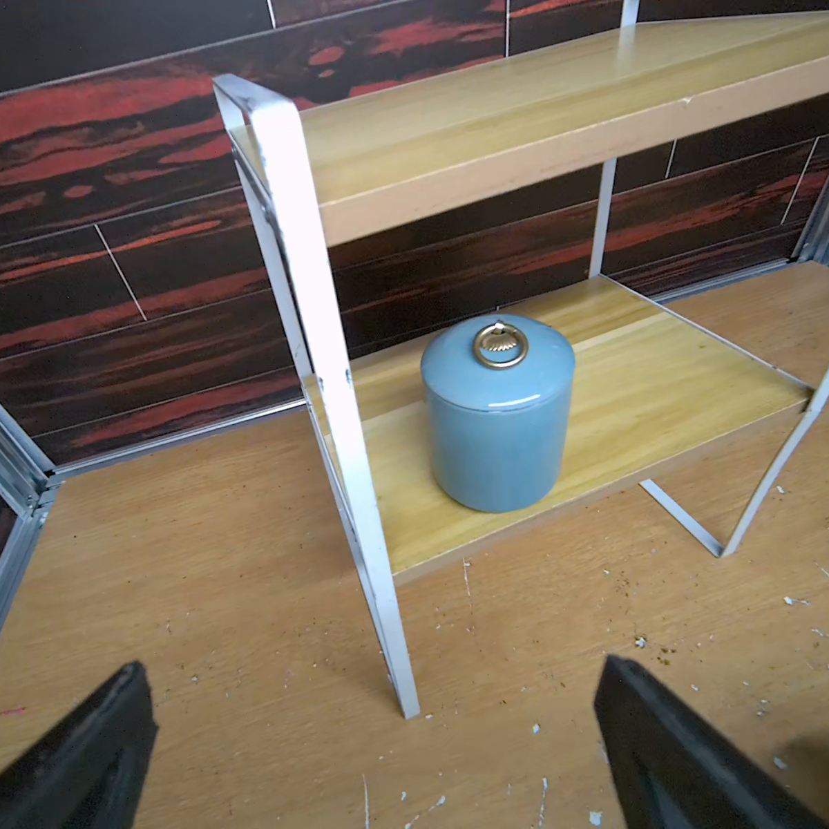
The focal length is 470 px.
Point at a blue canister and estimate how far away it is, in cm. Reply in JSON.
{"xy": [498, 367], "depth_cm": 21.0}
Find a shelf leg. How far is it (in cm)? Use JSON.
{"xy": [277, 188], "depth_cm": 12.1}
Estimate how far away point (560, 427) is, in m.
0.224
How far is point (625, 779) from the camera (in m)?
0.078
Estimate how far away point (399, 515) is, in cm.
26.6
